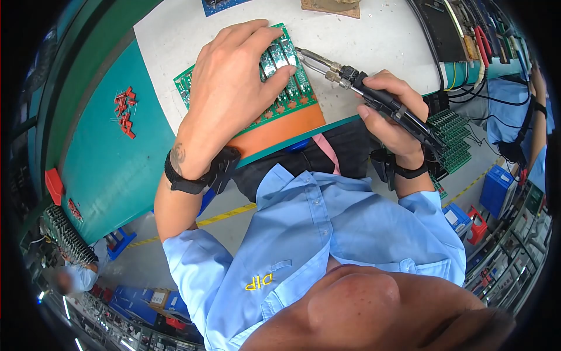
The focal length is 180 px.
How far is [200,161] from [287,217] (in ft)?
0.787

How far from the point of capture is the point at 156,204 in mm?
223

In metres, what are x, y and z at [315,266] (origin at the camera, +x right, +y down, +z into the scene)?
(0.038, 0.119, 0.206)

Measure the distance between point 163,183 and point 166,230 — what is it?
9.6 centimetres

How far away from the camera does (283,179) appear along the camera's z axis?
0.472 m

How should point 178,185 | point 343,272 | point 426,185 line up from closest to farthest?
point 343,272 < point 178,185 < point 426,185

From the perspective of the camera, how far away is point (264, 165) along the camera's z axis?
47.9cm

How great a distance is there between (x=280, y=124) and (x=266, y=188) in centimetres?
27.1

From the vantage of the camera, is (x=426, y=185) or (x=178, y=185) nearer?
(x=178, y=185)

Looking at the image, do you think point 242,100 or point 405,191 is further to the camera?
point 405,191

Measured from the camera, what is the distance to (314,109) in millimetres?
236

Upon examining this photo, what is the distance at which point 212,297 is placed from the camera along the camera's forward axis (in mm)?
199

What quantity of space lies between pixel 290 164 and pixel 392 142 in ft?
1.046

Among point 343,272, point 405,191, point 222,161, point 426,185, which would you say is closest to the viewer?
point 343,272

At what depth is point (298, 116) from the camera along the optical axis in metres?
0.238

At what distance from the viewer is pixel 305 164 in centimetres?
48.0

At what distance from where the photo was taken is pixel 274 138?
0.820 ft

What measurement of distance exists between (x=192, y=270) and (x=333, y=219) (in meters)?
0.271

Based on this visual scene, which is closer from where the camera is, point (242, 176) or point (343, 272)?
point (343, 272)

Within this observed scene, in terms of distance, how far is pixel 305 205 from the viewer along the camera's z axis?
37.0 cm

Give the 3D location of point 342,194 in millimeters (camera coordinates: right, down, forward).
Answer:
(124, 47, 376)

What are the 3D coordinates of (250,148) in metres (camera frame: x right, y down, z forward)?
(-0.051, -0.035, 0.255)

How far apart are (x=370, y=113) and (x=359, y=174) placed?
1.167 ft
